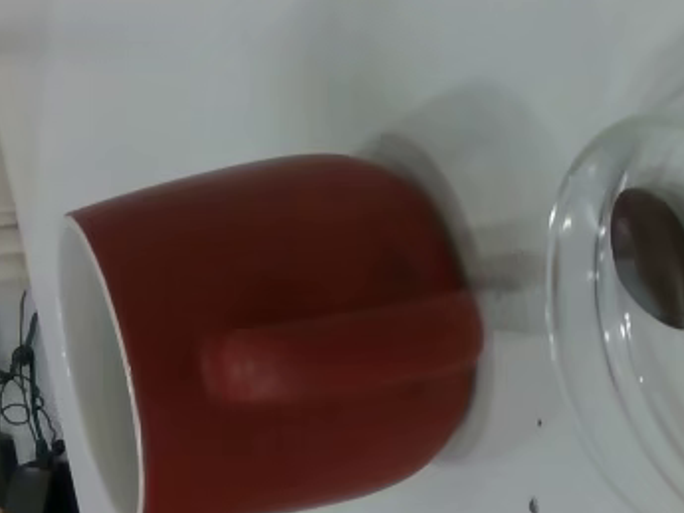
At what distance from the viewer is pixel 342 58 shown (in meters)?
0.352

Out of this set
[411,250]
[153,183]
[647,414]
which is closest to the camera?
[647,414]

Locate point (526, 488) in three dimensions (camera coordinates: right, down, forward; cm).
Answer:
(4.6, 5.8, 29.6)

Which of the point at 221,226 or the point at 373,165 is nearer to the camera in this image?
the point at 221,226

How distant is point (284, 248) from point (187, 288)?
25 mm

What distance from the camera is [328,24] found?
0.357 metres

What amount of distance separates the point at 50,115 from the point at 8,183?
0.190m

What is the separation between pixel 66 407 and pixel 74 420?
0.057ft

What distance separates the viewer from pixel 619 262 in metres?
0.232

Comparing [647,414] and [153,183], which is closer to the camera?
[647,414]

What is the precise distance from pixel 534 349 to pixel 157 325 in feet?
0.285

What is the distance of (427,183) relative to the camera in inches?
12.43

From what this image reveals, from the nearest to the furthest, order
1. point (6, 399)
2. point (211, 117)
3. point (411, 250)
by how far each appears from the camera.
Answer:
point (411, 250) → point (211, 117) → point (6, 399)

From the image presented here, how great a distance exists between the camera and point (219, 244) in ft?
0.915

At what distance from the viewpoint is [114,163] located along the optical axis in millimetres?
617

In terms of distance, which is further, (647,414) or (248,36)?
(248,36)

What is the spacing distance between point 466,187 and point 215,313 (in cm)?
7.2

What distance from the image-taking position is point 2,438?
6.031 feet

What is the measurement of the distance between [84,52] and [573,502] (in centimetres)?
43.1

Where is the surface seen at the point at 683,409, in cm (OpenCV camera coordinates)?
(6.7, 3.0, 23.1)

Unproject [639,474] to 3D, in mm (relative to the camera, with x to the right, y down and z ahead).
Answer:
(63, 46, 250)

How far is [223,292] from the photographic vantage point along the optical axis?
0.890 feet

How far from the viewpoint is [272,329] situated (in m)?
0.252
